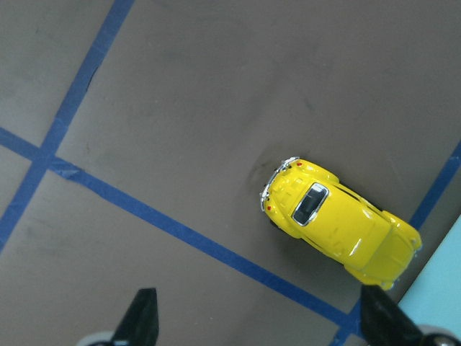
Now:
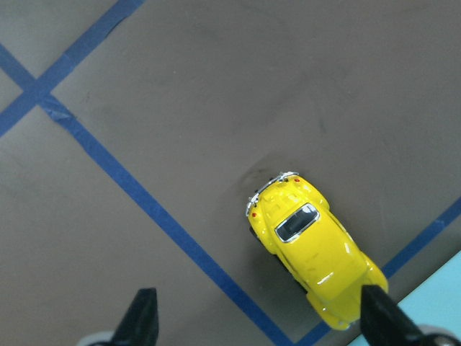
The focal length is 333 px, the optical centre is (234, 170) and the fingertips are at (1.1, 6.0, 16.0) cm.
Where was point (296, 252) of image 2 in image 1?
[317, 232]
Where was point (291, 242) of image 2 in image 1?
[309, 224]
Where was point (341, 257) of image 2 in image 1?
[362, 224]
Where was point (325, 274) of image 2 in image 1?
[353, 243]
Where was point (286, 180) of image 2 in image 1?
[289, 167]
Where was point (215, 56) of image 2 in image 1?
[188, 74]
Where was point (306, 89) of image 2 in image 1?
[282, 75]
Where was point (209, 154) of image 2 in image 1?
[212, 165]
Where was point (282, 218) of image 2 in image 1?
[294, 203]
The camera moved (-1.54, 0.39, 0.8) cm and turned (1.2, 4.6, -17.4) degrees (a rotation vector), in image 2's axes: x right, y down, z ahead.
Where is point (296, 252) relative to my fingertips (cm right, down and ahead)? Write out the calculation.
In image 1: (317, 232)
Lens distortion: small
Corrected for the turn = (317, 232) rotated by (-1.2, -4.6, 17.4) degrees = (267, 256)
Disparity in x = 267 - 296 = -29 px
Pixels from centre = 267 - 234 = 33 px
Depth = (focal length * move right - pixels from centre * move ahead) / disparity = (333 * (-1.54) - 33 * 0.8) / (-29) = (-512.82 - 26.4) / (-29) = -539.22 / (-29) = 18.6 cm
Right of the camera = (x - centre x) * depth / focal length = (296 - 234) * 18.6 / 333 = 3.5 cm
Down from the camera = (y - centre y) * depth / focal length = (252 - 170) * 18.6 / 333 = 4.6 cm
From the fingertips = (right, down, depth) - fingertips = (3.5, 4.6, 18.6) - (1.1, 6.0, 16.0) = (2.4, -1.4, 2.6) cm
Would the fingertips close on that exact spot? no
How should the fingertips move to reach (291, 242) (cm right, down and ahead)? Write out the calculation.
In image 1: (309, 224)
Lens distortion: small
Corrected for the turn = (309, 224) rotated by (-1.2, -4.6, 17.4) degrees = (262, 246)
Disparity in x = 262 - 291 = -29 px
Pixels from centre = 262 - 234 = 28 px
Depth = (focal length * move right - pixels from centre * move ahead) / disparity = (333 * (-1.54) - 28 * 0.8) / (-29) = (-512.82 - 22.4) / (-29) = -535.22 / (-29) = 18.5 cm
Right of the camera = (x - centre x) * depth / focal length = (291 - 234) * 18.5 / 333 = 3.2 cm
Down from the camera = (y - centre y) * depth / focal length = (242 - 170) * 18.5 / 333 = 4.0 cm
From the fingertips = (right, down, depth) - fingertips = (3.2, 4.0, 18.5) - (1.1, 6.0, 16.0) = (2.1, -2.0, 2.5) cm
Would the fingertips close on that exact spot? no
